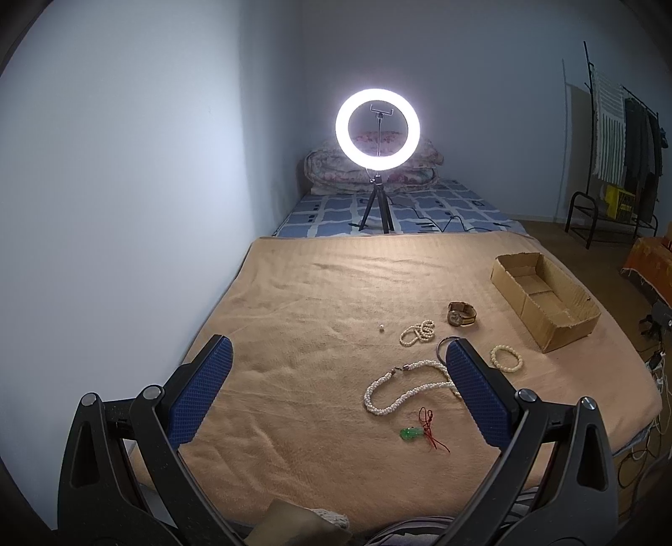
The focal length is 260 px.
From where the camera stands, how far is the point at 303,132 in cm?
140.2

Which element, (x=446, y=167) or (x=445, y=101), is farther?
(x=446, y=167)

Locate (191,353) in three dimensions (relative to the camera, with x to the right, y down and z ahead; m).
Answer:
(-0.274, 0.167, 0.415)

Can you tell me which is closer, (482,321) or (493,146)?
(482,321)

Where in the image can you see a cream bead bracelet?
(506,358)

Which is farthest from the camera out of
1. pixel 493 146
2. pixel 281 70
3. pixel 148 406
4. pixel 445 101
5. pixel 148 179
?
pixel 493 146

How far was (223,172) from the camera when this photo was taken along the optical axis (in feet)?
1.95

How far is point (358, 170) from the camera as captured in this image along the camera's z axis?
4.276 ft

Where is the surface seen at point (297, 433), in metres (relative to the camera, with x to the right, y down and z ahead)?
(-0.052, 0.226, 0.293)

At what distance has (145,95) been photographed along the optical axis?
10.88 inches

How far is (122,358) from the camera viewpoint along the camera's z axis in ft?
0.89

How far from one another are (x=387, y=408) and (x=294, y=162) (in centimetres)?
121.8

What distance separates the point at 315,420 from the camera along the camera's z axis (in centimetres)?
31.2

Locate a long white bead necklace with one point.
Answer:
(403, 389)

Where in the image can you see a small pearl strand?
[418, 332]

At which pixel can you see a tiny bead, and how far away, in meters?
[381,328], 0.459 meters

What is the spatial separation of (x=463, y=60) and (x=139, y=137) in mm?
2005

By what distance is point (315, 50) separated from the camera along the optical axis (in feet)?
4.33

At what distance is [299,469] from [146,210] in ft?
1.48

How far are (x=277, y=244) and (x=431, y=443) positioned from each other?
0.68 m

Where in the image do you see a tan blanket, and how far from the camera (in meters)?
[319,319], 0.494 meters

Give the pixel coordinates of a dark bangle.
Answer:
[442, 347]

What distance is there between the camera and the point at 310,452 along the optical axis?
267 millimetres
